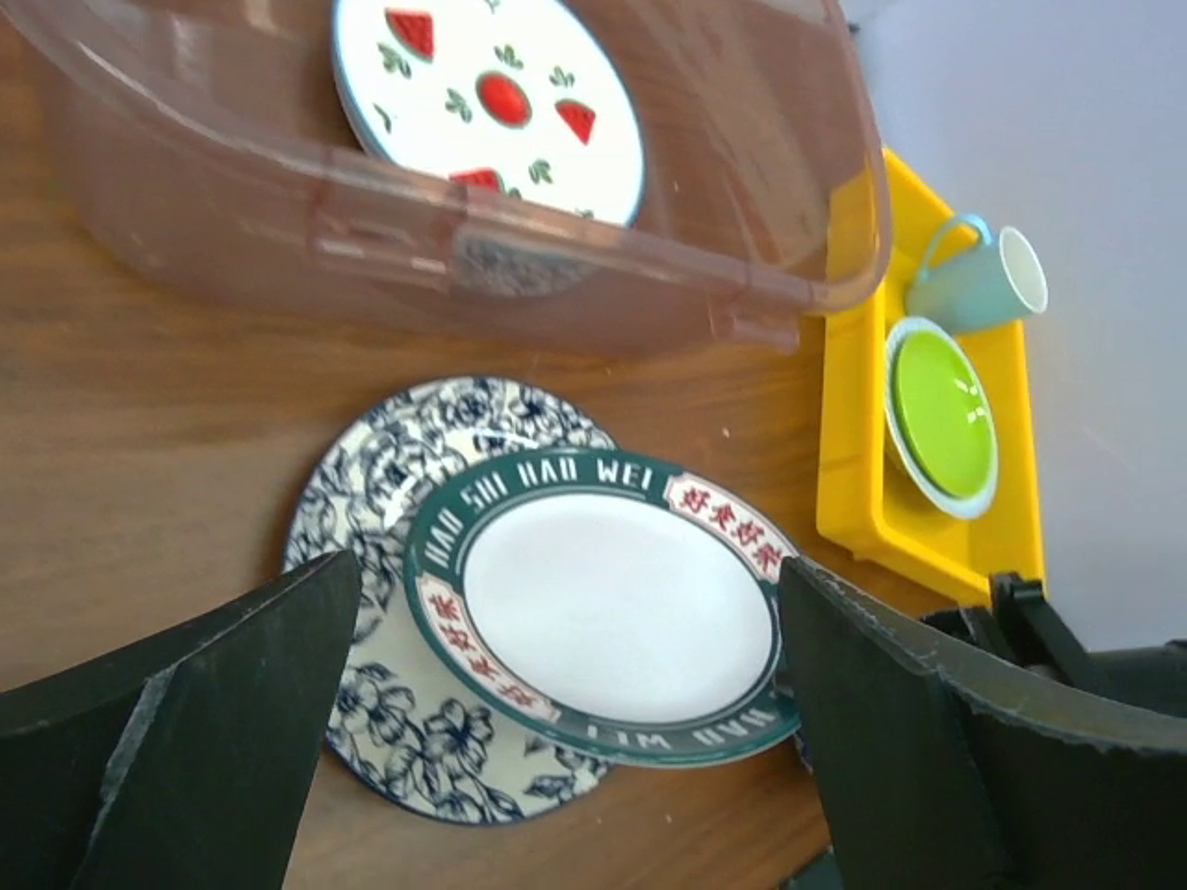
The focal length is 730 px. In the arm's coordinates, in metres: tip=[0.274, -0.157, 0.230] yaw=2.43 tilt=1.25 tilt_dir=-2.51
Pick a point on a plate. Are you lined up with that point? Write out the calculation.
Plate: at (596, 588)
Spot straight below the gripper: (302, 642)
Gap right in the image: about 0.116 m
Gap up in the image: about 0.026 m
Image right, in the arm's axes = (cos(yaw), sin(yaw)) = (cos(2.43), sin(2.43)) = (-0.757, 0.653)
Image up, in the arm's axes = (-sin(yaw), cos(yaw)) = (-0.653, -0.757)
Move = gap right * image right + gap up * image up = 0.116 * (-0.757, 0.653) + 0.026 * (-0.653, -0.757) = (-0.105, 0.056) m
Target = tip + move = (0.274, -0.157) + (-0.105, 0.056) = (0.169, -0.101) m
Length of the move = sqrt((-0.105)^2 + 0.056^2) = 0.119 m
Lined up (within 0.02 m)? 0.119 >= 0.02, so no
